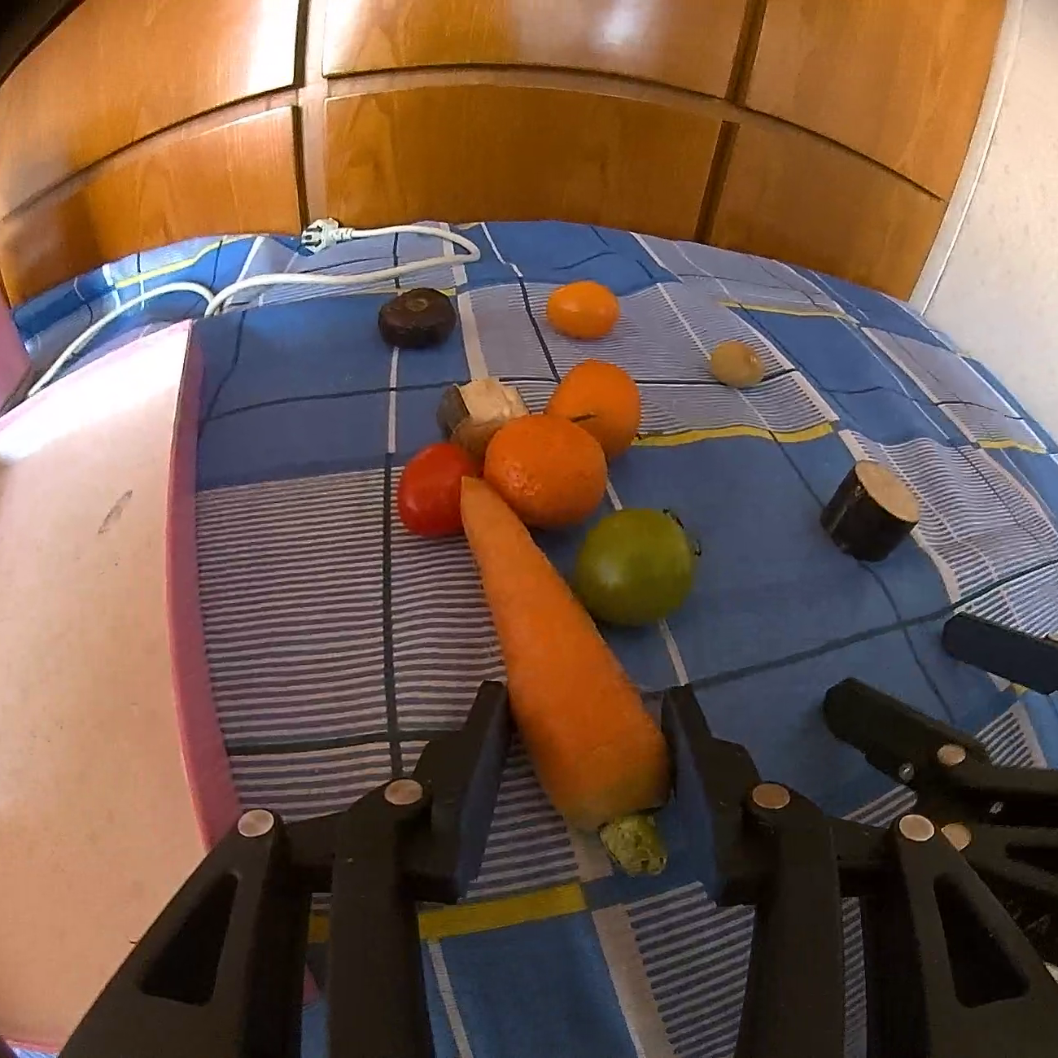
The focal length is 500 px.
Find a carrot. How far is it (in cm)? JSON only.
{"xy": [593, 744], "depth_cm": 9.6}
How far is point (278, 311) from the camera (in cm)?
21.9
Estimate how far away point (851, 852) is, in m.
0.063
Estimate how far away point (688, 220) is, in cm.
41.1
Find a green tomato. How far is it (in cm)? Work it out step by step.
Location: (634, 570)
Endpoints: (625, 624), (645, 508)
Span in pixels = √((645 - 625)² + (624 - 508)²) = 118 px
Actual span ≈ 3.1 cm
Distance from the camera = focal length × actual span / span in pixels = 500 × 3.1 / 118 = 13.1 cm
